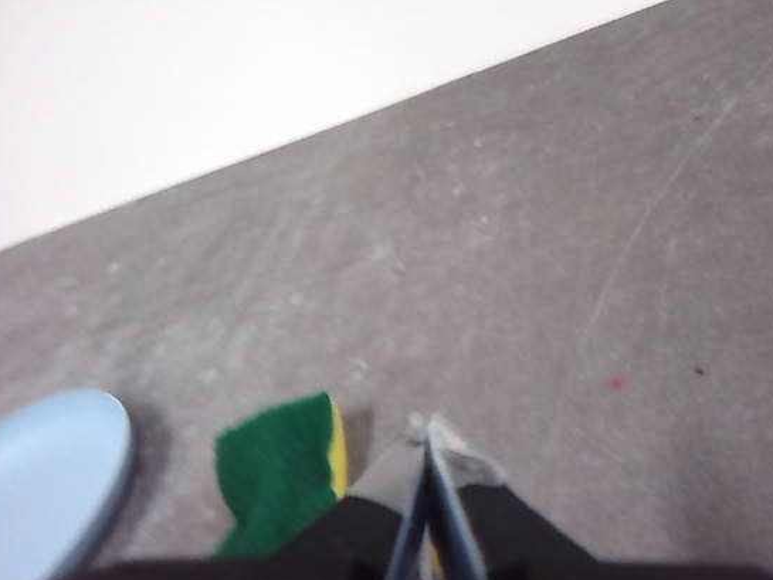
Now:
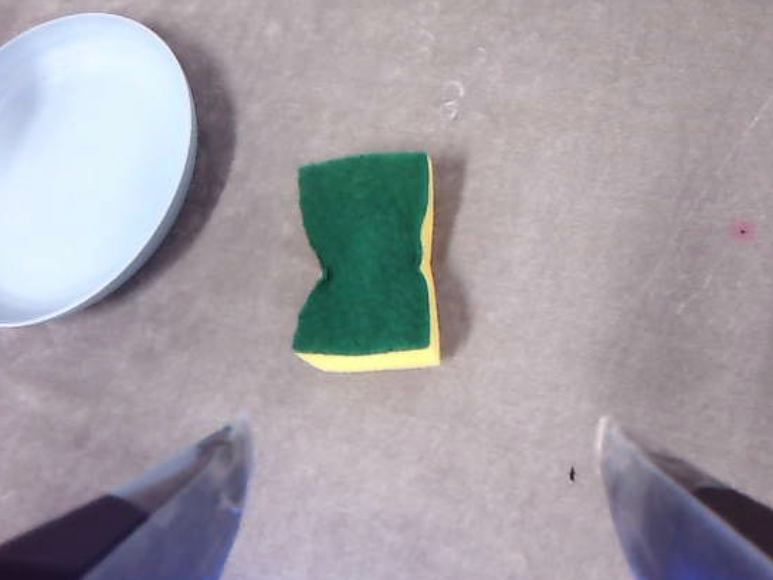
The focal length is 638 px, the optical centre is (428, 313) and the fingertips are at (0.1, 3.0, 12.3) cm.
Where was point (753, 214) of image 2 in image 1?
[620, 370]
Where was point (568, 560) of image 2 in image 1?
out of view
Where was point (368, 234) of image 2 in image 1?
[277, 467]
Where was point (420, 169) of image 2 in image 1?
[324, 404]
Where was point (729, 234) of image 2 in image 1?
[607, 390]
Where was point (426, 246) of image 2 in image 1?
[338, 471]
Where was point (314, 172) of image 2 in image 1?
[229, 436]
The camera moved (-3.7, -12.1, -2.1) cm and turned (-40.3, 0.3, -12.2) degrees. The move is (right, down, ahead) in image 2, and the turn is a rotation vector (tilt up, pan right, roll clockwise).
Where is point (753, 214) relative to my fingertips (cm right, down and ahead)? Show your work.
Same point in image 1: (620, 370)
Lens distortion: small
Corrected for the turn = (620, 370) rotated by (40.3, -0.3, 12.2) degrees = (688, -79)
Shift in y = -79 - 214 = -293 px
Pixels from centre = -79 - 313 = -392 px
Depth = (focal length * move down - pixels from centre * move ahead) / shift = (638 * (-12.1) - (-392) * (-2.1)) / (-293) = (-7719.8 - 823.2) / (-293) = -8543 / (-293) = 29.2 cm
Right of the camera = (x - centre x) * depth / focal length = (753 - 428) * 29.2 / 638 = 14.9 cm
Down from the camera = (y - centre y) * depth / focal length = (214 - 313) * 29.2 / 638 = -4.5 cm
From the fingertips = (right, down, depth) - fingertips = (14.9, -4.5, 29.2) - (0.1, 3.0, 12.3) = (14.8, -7.5, 16.9) cm
Between the fingers? no
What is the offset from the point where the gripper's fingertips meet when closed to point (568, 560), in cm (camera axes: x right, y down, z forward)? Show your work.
Same point in image 1: out of view, so can't triangulate
Depth by eye ~ 27.4 cm
Right of the camera = (x - centre x) * depth / focal length = (568 - 428) * 27.4 / 638 = 6.0 cm
Down from the camera = (y - centre y) * depth / focal length = (560 - 313) * 27.4 / 638 = 10.6 cm
From the fingertips = (right, down, depth) - fingertips = (6.0, 10.6, 27.4) - (0.1, 3.0, 12.3) = (5.9, 7.6, 15.1) cm
Between the fingers? no
